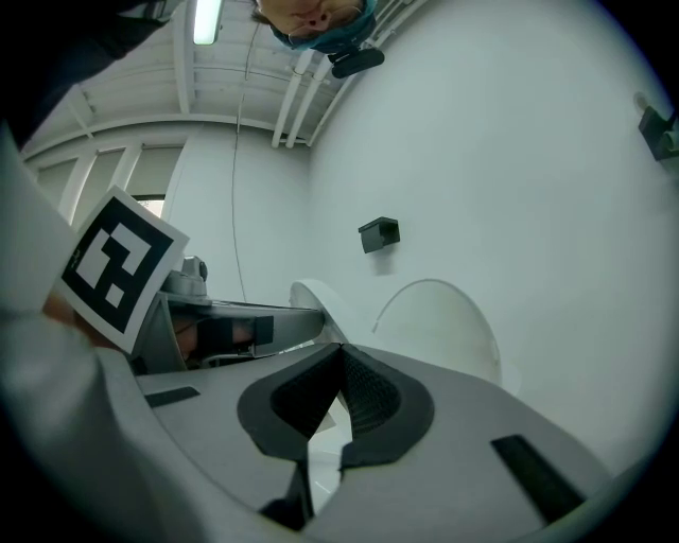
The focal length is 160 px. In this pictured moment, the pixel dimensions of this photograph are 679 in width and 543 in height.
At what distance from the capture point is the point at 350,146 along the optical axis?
3.426ft

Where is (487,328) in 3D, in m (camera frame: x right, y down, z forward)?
(0.225, 0.097, 0.189)

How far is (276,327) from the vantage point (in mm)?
103

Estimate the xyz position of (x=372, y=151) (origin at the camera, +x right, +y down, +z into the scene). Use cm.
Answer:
(18.5, -68.2, 83.4)

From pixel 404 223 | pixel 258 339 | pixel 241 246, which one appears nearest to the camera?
pixel 258 339

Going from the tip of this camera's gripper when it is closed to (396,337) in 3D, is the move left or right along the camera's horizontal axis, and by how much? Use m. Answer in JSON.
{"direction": "right", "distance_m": 0.134}

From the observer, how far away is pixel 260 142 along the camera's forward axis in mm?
1591

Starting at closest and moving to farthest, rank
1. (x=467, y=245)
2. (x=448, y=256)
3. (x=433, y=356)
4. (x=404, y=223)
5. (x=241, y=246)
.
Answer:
1. (x=433, y=356)
2. (x=467, y=245)
3. (x=448, y=256)
4. (x=404, y=223)
5. (x=241, y=246)

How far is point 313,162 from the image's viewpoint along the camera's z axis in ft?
5.652

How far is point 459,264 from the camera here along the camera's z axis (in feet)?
1.517

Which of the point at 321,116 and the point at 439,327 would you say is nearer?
the point at 439,327

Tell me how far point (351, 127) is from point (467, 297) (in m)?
1.394

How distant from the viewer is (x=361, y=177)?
93.7 centimetres

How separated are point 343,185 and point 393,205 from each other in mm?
558

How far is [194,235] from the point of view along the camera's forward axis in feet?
3.879

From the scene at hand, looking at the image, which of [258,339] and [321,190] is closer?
[258,339]

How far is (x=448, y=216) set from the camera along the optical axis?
0.495 metres

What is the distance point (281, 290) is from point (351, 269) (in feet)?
2.856

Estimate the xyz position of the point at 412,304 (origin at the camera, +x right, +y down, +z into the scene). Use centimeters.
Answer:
(15.6, 8.7, 33.5)

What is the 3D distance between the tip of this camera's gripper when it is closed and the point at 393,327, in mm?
304

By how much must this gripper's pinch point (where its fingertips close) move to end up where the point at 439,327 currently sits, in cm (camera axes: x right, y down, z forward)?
(19.0, 6.3, 15.8)

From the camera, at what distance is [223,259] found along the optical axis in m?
1.304

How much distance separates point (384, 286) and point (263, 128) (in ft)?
7.995

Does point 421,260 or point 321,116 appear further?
point 321,116

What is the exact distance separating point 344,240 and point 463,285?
789mm

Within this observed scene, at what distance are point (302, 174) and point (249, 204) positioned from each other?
75.9 centimetres

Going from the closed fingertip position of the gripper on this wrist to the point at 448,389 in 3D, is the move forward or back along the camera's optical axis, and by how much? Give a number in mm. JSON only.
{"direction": "back", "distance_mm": 59}
